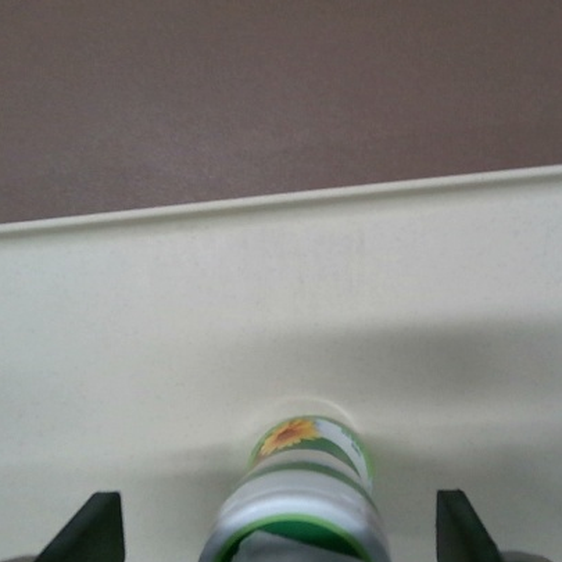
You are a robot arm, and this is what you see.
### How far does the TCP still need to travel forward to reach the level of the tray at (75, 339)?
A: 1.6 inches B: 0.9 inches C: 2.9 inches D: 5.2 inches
C

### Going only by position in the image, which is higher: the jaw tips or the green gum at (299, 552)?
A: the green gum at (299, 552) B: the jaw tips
B

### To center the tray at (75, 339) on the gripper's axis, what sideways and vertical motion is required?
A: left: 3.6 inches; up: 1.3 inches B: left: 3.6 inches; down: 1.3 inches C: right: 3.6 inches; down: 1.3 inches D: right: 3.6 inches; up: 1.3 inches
A

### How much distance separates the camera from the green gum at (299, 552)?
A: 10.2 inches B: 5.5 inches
B

